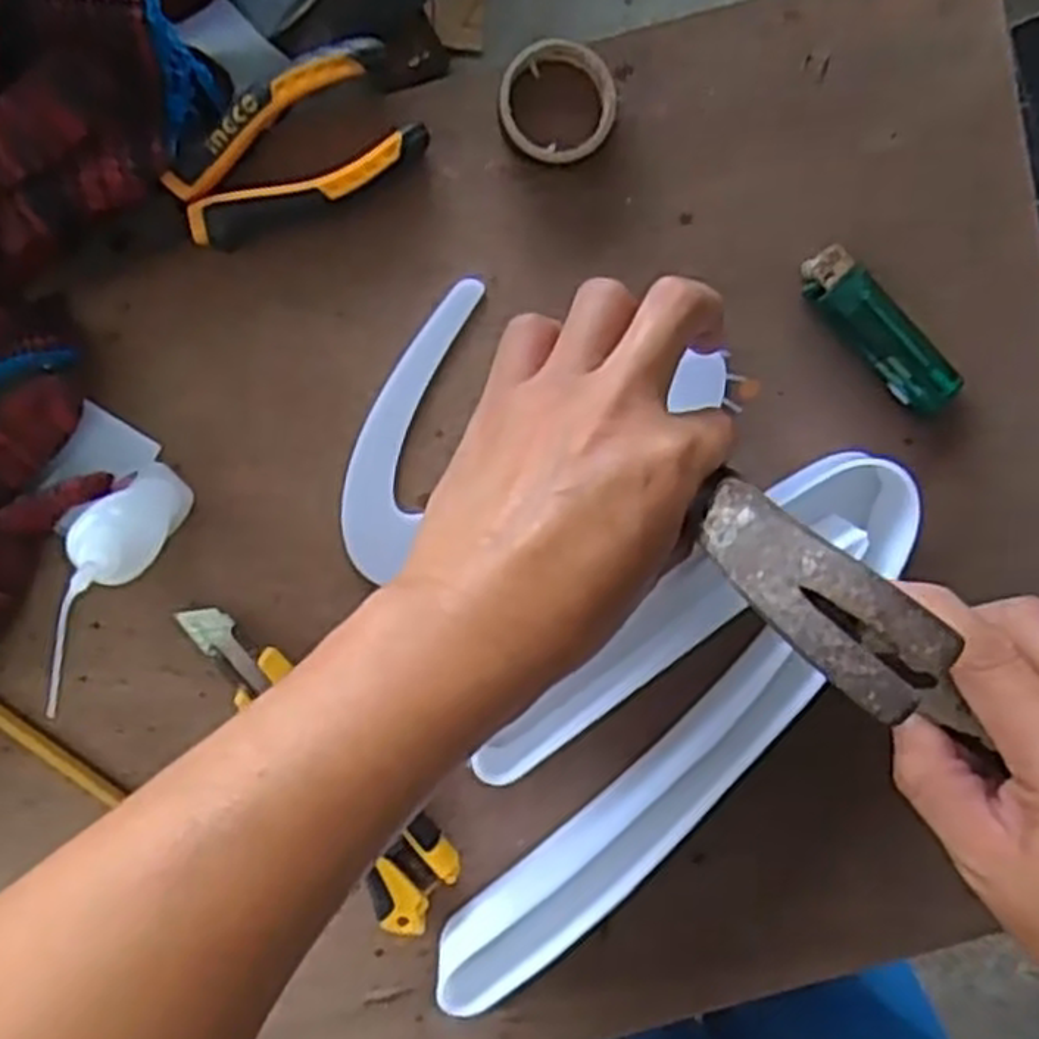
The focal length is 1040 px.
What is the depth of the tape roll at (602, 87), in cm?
40.0
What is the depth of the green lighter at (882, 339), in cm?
42.7
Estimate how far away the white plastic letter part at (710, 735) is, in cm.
42.9
